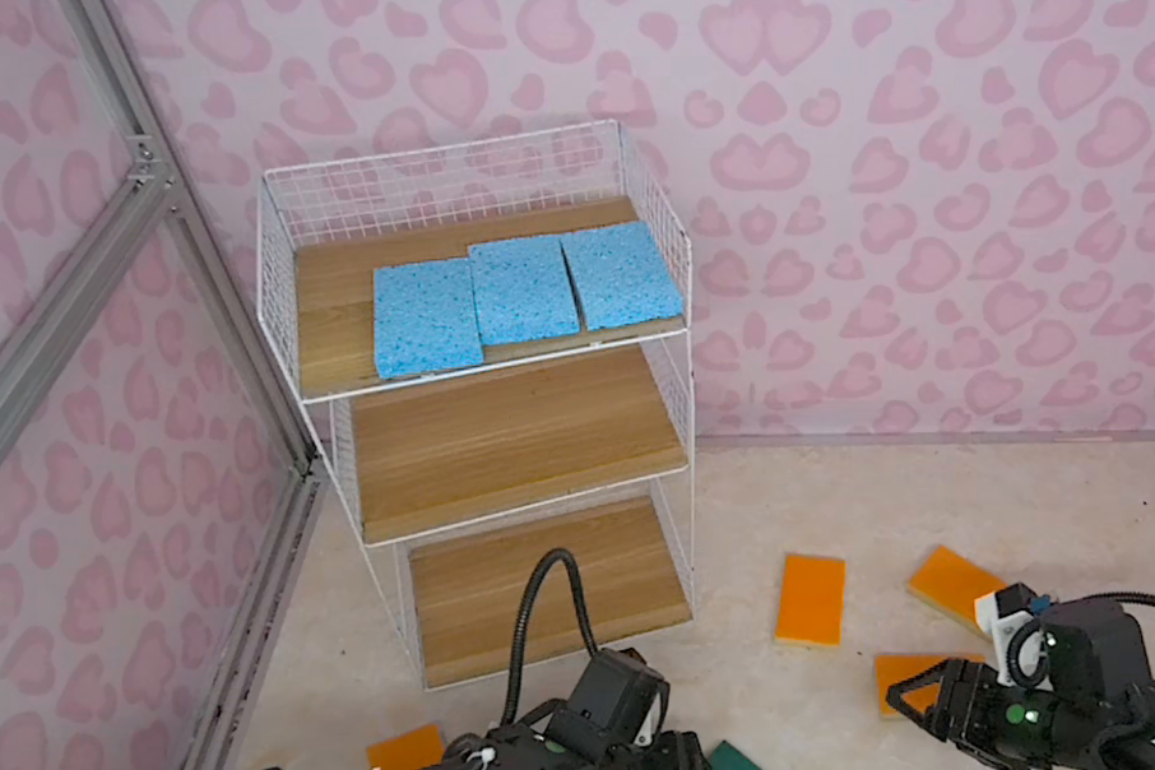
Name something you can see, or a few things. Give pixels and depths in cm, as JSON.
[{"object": "orange sponge", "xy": [921, 697], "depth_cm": 81.5}, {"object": "orange sponge", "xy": [946, 578], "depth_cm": 108.6}, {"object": "white wire three-tier shelf", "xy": [493, 334], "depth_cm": 71.8}, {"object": "orange sponge near shelf", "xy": [811, 590], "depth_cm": 107.3}]
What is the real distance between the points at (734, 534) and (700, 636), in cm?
15.2
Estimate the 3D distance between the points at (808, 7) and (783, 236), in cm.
23.5
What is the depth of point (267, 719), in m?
1.002
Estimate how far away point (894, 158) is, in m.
0.984
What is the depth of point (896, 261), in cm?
107.5
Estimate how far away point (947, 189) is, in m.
1.003
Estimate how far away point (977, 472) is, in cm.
120.8
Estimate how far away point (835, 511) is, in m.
1.158
